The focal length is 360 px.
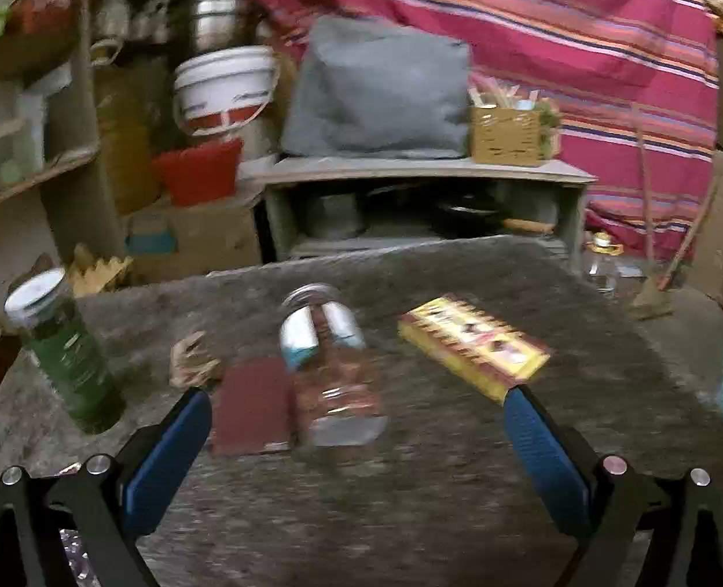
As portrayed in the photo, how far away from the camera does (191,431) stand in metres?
0.088

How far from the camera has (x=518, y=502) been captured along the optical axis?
0.168 m

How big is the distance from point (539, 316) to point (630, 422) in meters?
0.144

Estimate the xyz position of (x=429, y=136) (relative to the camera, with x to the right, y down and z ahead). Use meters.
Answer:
(0.155, -0.357, 0.752)

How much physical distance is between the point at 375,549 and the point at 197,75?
3.338 feet

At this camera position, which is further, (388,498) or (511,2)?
(511,2)

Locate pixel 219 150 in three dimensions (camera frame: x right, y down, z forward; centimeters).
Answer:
(-30.7, -31.1, 69.1)

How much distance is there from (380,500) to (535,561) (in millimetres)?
98

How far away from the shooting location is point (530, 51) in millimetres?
843

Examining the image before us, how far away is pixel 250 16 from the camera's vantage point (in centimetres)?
75.6

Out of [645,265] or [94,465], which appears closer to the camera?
[94,465]

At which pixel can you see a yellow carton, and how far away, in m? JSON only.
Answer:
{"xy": [474, 347], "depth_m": 0.264}

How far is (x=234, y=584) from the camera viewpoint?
135 millimetres

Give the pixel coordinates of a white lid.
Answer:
(37,290)

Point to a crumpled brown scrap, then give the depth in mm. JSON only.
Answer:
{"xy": [190, 361], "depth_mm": 254}

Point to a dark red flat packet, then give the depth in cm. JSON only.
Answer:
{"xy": [252, 414], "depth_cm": 23.2}

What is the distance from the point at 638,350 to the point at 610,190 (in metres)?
1.138

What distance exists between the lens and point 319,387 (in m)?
0.209

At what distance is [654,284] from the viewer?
42.09 inches

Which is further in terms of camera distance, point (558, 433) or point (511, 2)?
point (511, 2)

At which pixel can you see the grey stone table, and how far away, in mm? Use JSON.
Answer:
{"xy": [413, 501], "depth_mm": 181}

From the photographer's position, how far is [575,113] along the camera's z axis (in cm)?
95.2

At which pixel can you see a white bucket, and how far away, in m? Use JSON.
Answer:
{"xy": [228, 91], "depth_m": 0.777}
